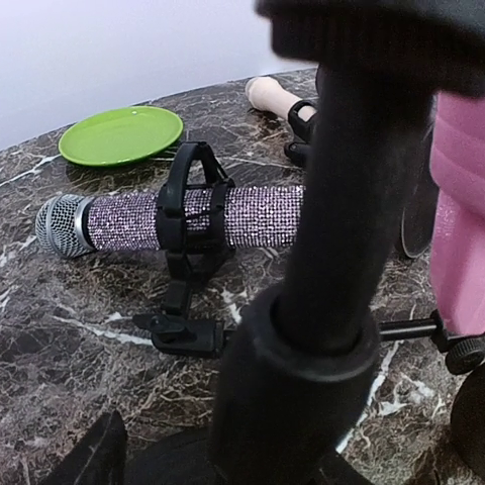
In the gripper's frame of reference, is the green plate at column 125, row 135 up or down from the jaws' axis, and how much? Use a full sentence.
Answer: The up/down offset of the green plate at column 125, row 135 from the tool axis, in the gripper's own frame, is 4.4cm up.
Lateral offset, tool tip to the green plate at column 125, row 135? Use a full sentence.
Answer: The side offset from the fingertips to the green plate at column 125, row 135 works out to 8.6cm to the left.
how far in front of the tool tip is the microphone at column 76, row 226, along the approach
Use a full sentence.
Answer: For the fingertips to be even with the microphone at column 76, row 226, the arm must advance 15.8cm.
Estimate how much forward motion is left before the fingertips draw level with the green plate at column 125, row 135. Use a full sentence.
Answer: Along the gripper's pointing direction, the green plate at column 125, row 135 lies ahead of the fingertips by 35.8cm.
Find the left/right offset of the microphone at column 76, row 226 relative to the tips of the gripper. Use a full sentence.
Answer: The lateral shift required before the jaws line up with the microphone at column 76, row 226 is 8.6cm to the left.
